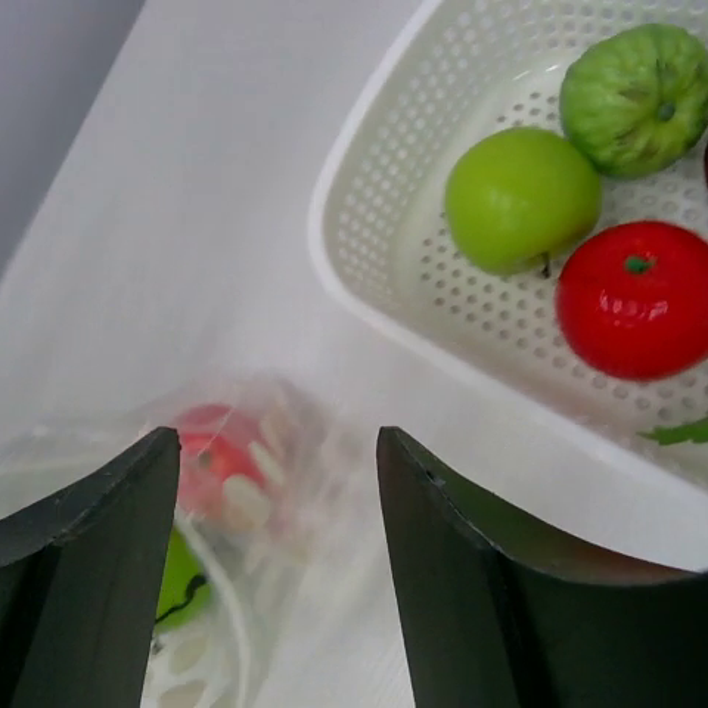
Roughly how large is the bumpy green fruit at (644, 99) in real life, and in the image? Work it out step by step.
True size ≈ 7.3 cm
Endpoints: (592, 47), (691, 146)
Apparent size = sqrt((691 - 592)^2 + (146 - 47)^2) = 140 px
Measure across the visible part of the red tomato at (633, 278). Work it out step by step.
True size ≈ 7.7 cm
Endpoints: (608, 228), (680, 372)
Apparent size = sqrt((680 - 608)^2 + (372 - 228)^2) = 161 px
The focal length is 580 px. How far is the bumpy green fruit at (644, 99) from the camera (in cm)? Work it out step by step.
Distance = focal length * true size / apparent size = 580 * 7.3 / 140 = 30.2 cm
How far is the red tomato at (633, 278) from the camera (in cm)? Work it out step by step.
Distance = focal length * true size / apparent size = 580 * 7.7 / 161 = 27.7 cm
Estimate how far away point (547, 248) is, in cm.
31.4
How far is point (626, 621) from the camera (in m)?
0.047
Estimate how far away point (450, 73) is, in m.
0.360
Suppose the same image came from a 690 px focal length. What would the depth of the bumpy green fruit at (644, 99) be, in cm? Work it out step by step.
Distance = focal length * true size / apparent size = 690 * 7.3 / 140 = 36.0 cm
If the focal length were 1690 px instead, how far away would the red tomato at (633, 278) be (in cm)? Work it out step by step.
Distance = focal length * true size / apparent size = 1690 * 7.7 / 161 = 80.8 cm
